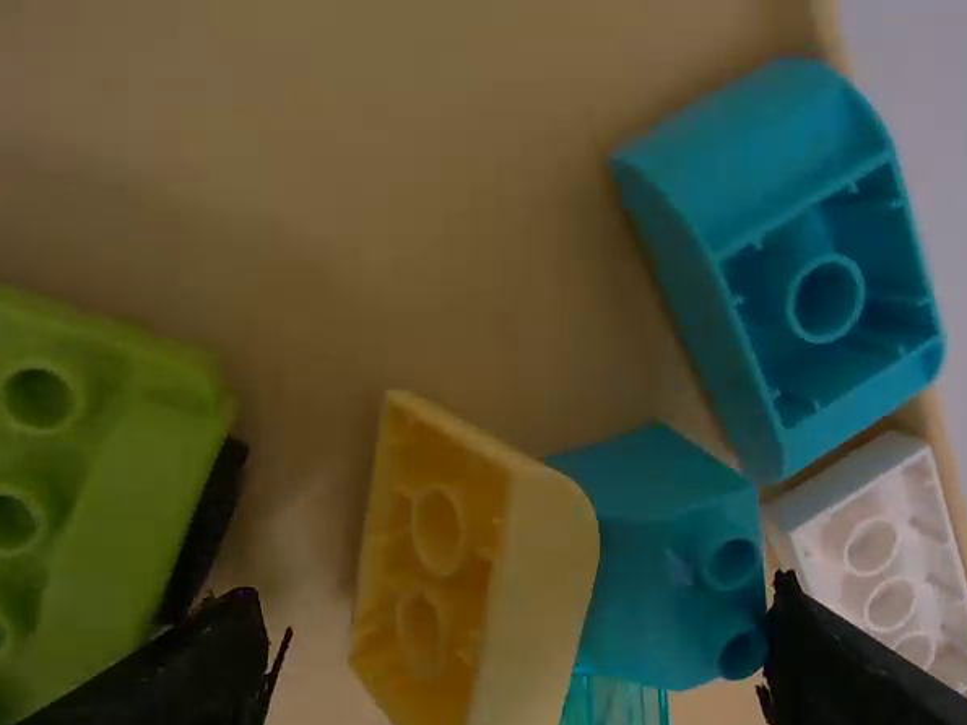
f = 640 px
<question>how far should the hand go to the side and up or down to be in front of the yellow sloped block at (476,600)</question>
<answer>left 0.004 meters, up 0.014 meters</answer>
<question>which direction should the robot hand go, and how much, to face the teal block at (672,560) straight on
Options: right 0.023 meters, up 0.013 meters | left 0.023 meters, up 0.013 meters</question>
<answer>right 0.023 meters, up 0.013 meters</answer>
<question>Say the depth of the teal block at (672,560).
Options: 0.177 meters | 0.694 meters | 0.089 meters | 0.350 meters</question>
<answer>0.089 meters</answer>
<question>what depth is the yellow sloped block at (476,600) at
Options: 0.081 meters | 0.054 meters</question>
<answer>0.081 meters</answer>
